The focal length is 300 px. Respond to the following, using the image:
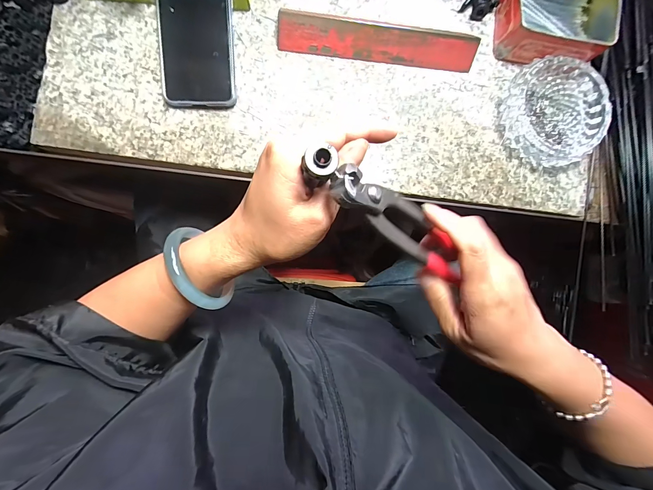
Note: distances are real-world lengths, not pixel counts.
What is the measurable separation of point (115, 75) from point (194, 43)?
3.66 inches

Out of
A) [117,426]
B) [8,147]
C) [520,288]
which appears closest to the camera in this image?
[117,426]

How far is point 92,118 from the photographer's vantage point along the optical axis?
320mm

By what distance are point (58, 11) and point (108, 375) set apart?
382mm

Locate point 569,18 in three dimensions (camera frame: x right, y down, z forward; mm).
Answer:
(318, -297, 397)

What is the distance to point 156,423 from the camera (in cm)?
18.1

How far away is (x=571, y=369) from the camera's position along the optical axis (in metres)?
0.234

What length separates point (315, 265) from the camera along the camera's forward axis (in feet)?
3.180

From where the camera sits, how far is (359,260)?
3.013 ft

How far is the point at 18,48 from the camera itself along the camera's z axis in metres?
0.320

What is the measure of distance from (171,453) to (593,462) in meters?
0.335

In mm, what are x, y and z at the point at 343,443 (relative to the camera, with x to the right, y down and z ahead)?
(12, 137, 209)

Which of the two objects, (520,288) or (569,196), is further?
(569,196)

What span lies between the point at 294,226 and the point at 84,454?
161 mm

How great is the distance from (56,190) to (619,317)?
96.6cm

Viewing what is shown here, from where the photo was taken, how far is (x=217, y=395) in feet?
0.752

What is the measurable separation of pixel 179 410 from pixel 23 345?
13.3 centimetres

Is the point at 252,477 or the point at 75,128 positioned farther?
the point at 75,128

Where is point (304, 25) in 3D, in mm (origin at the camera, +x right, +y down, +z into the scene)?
(-25, -241, 332)

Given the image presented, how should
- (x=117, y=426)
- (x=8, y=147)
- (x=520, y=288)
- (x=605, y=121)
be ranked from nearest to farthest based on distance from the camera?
(x=117, y=426) → (x=520, y=288) → (x=8, y=147) → (x=605, y=121)

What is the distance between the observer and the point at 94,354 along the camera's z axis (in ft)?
0.738

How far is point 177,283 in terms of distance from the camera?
8.38 inches
